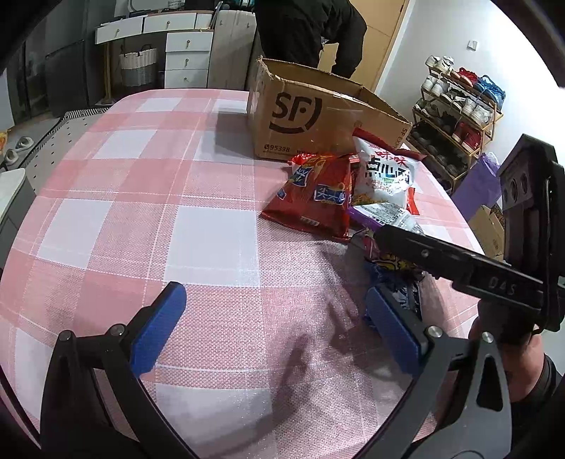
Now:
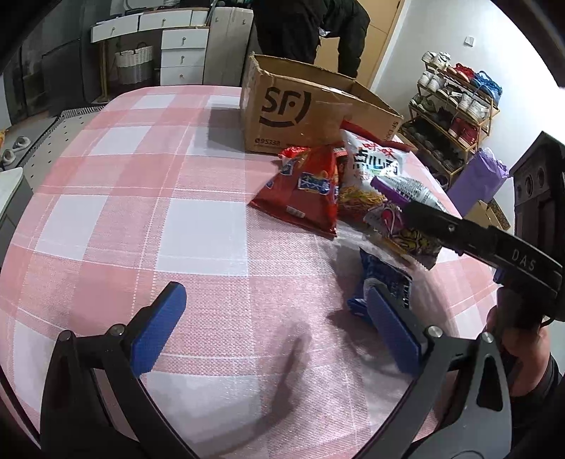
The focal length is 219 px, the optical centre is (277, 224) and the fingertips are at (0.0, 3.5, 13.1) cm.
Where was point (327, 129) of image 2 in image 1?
[337, 136]
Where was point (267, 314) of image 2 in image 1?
[279, 326]
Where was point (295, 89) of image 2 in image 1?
[306, 95]
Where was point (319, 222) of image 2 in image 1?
[332, 231]
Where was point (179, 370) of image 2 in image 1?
[189, 383]
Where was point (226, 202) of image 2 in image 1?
[236, 211]
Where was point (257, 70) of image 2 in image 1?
[267, 75]
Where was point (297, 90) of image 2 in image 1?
[308, 96]
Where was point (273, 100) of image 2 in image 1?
[284, 105]
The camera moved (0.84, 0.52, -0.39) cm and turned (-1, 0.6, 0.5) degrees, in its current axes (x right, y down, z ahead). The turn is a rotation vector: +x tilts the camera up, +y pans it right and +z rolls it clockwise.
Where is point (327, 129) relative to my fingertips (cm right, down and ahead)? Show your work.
In image 1: (337, 136)
Lens distortion: small
Corrected for the turn = (337, 136) rotated by (1, -0.6, -0.5) degrees = (334, 131)
Parallax in x = 334 - 327 = 7 px, too small to triangulate
Depth by eye ≈ 28.0 cm
Right of the camera ≈ 7.0 cm
Down from the camera ≈ -13.3 cm
Offset = (right, down, depth) - fingertips = (7.0, -13.3, 28.0) - (0.0, 3.5, 13.1) = (7.0, -16.8, 14.9) cm
Between the fingers? no
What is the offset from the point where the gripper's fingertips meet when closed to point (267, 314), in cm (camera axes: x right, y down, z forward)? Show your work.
In image 1: (279, 326)
Lens distortion: small
Corrected for the turn = (279, 326) rotated by (1, -0.6, -0.5) degrees = (278, 321)
Parallax in x = 278 - 267 = 11 px
Pixels from centre = 278 - 277 = 1 px
Depth = (focal length × move right - pixels from centre × move ahead) / parallax = (219 × 0.84 - 1 × (-0.39)) / 11 = (183.96 - (-0.39)) / 11 = 184.35 / 11 = 16.8 cm
Right of the camera ≈ -0.8 cm
Down from the camera ≈ 7.3 cm
Offset = (right, down, depth) - fingertips = (-0.8, 7.3, 16.8) - (0.0, 3.5, 13.1) = (-0.8, 3.8, 3.7) cm
Between the fingers? no
